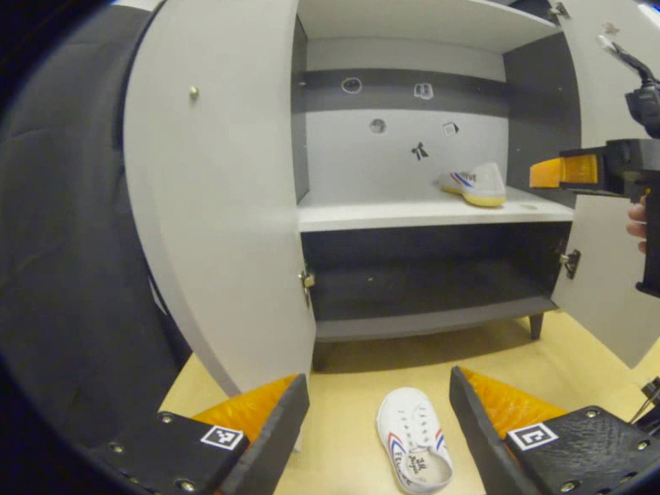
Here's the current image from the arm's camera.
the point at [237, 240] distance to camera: 8.0 inches
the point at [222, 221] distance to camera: 7.1 inches
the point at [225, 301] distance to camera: 7.0 inches
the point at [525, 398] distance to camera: 3.2 inches
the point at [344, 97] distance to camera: 22.1 inches
